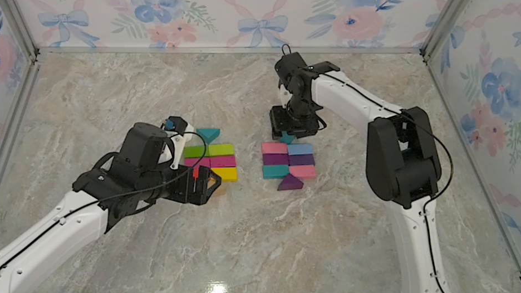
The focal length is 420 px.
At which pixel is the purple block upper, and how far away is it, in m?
(270, 159), 0.998 m
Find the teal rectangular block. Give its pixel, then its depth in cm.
(269, 171), 98.6 cm
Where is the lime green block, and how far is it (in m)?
(216, 150), 1.015 m
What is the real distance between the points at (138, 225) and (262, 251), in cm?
27.1
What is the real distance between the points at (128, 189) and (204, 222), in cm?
35.4
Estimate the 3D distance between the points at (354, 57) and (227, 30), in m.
0.382
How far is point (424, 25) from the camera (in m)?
1.207
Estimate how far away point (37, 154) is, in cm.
101.1
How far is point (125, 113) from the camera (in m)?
1.091
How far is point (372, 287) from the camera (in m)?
0.824
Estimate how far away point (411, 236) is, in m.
0.635
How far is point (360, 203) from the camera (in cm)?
93.5
